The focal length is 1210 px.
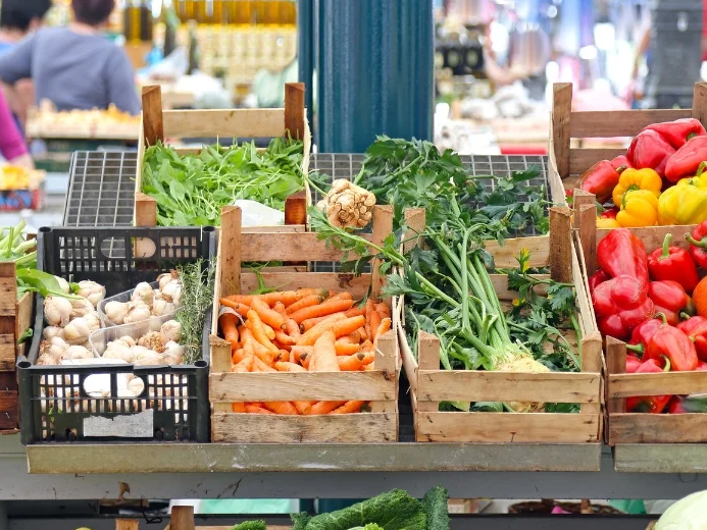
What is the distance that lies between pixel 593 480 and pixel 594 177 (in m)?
1.08

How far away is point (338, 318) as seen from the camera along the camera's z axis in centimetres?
289

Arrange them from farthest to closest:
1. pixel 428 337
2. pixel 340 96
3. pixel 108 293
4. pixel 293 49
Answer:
1. pixel 293 49
2. pixel 340 96
3. pixel 108 293
4. pixel 428 337

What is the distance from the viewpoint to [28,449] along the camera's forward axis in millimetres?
2517

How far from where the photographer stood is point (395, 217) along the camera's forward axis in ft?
10.4

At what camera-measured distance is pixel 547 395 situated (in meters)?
2.45

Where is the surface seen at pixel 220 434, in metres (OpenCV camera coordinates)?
(-0.28, 0.35, 2.53)

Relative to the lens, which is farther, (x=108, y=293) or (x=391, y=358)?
(x=108, y=293)

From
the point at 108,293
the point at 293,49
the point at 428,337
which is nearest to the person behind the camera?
the point at 428,337

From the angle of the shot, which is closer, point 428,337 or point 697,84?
point 428,337

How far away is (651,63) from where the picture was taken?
8419 mm

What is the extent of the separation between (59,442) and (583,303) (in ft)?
3.88

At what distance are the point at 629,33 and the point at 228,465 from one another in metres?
9.03

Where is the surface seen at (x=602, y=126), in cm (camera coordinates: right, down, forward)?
(76, -42, 366)

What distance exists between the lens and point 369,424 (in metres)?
2.52

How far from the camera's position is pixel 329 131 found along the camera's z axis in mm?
4259

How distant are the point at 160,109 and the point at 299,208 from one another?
0.87m

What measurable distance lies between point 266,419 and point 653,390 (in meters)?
0.80

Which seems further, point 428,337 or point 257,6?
point 257,6

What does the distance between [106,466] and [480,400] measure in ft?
2.58

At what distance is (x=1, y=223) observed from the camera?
19.1 feet

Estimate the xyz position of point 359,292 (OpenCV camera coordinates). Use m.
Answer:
(0.02, 0.07, 3.03)

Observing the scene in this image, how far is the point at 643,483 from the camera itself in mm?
2649
